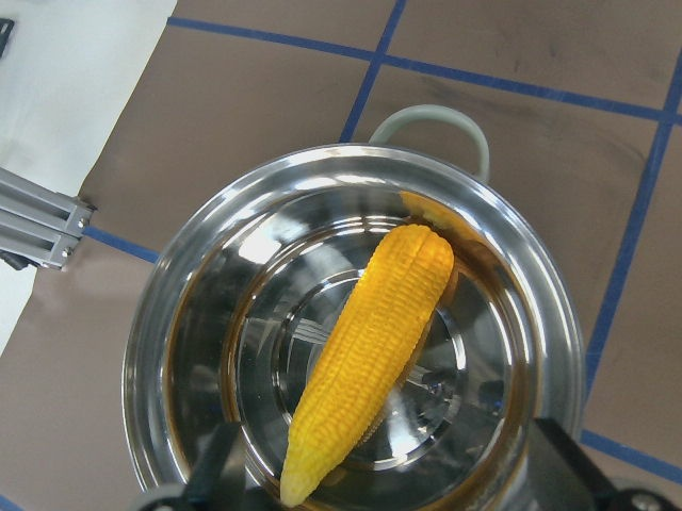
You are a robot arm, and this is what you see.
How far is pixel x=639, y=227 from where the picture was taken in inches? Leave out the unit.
14.0
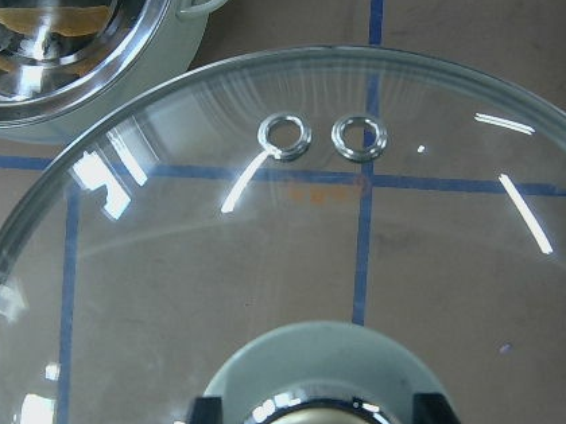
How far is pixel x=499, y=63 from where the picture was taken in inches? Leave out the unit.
19.6
